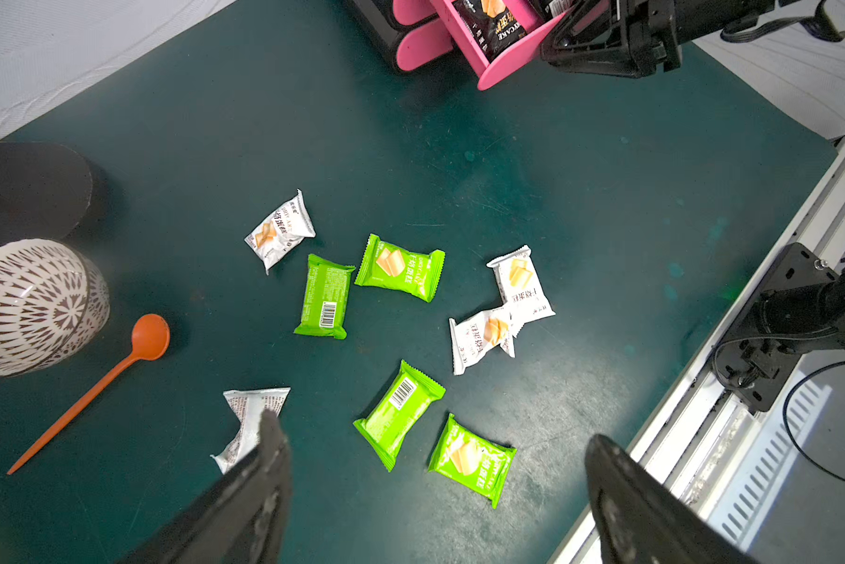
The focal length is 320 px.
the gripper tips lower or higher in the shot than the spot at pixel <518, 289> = Lower.
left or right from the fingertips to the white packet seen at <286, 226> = Left.
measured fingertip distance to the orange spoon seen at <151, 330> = 355 millimeters.
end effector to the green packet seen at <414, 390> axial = 165 millimeters.
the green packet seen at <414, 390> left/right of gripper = Left.
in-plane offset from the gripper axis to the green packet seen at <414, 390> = Left 24 millimeters / down 148 millimeters.
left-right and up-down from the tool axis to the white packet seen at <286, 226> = Left 165 millimeters / down 24 millimeters.
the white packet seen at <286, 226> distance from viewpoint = 341 millimeters.
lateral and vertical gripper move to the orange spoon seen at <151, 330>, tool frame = Left 282 millimeters / down 99 millimeters.
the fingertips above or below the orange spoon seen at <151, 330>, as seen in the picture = Below.
